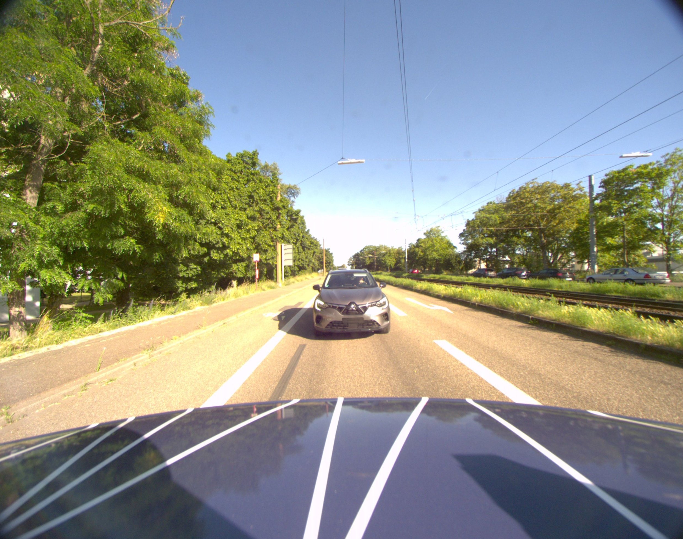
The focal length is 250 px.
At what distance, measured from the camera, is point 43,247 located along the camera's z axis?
5.87 metres

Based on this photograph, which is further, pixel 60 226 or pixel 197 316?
pixel 197 316

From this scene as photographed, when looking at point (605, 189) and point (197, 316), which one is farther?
point (605, 189)

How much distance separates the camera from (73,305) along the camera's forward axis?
26974 mm

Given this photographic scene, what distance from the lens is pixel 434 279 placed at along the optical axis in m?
32.0

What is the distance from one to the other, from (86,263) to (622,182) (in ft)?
133

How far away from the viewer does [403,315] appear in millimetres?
8830

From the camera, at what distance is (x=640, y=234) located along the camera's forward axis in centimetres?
2737

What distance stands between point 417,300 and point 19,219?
13494mm

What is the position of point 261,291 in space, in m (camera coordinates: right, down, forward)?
(-6.45, 1.83, 20.14)

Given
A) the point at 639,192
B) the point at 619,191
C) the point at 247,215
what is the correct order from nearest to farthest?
the point at 247,215 → the point at 639,192 → the point at 619,191

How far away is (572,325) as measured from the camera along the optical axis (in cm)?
564

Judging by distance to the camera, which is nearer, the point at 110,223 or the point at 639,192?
the point at 110,223

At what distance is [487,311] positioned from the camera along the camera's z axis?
8.49 meters

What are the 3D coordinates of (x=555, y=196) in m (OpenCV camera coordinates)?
(24.50, -8.32, 28.83)

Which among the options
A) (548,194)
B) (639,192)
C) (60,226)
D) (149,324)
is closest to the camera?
(60,226)

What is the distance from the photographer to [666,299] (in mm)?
9892

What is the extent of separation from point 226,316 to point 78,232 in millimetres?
4736

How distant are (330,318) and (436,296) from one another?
938cm

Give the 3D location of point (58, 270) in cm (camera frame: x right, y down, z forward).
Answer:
(-721, 2, 635)

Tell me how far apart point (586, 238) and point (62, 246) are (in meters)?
43.4

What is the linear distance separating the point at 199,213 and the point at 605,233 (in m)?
39.6

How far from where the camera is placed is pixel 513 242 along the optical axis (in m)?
42.6
